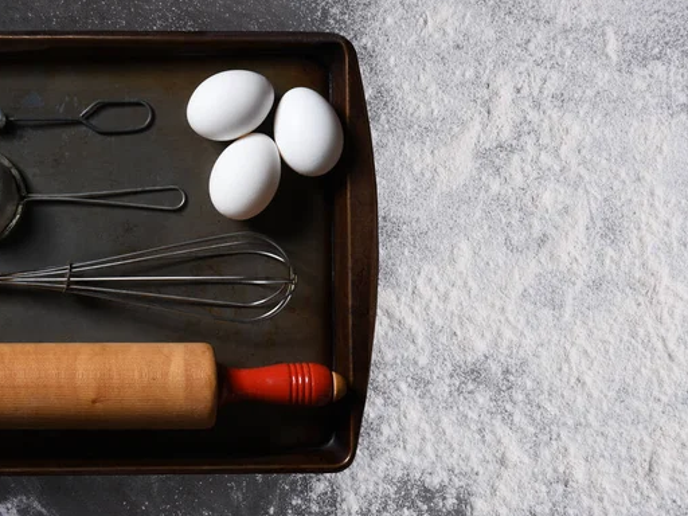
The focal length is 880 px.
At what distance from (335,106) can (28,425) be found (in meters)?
0.37

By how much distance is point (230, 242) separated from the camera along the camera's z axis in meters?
0.77

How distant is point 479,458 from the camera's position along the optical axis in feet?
2.68

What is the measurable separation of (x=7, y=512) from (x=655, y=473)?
60 centimetres

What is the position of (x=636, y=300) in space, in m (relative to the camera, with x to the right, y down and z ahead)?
(0.28, 0.04, 0.82)

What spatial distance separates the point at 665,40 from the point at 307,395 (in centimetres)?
49

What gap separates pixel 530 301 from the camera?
82 cm

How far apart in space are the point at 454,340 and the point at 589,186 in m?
0.19

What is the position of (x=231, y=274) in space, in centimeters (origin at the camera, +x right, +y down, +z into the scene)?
(-10, 1, 77)

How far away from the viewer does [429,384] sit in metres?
0.82

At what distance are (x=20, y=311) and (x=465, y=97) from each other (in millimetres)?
445

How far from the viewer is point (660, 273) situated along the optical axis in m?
0.83

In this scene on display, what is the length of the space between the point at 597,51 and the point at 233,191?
381 mm

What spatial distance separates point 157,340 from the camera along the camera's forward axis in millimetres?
764

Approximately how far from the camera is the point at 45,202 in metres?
0.76

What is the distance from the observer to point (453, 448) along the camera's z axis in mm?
817

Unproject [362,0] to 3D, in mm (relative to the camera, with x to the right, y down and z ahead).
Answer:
(18, -248, 848)

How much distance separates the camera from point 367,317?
0.78 m
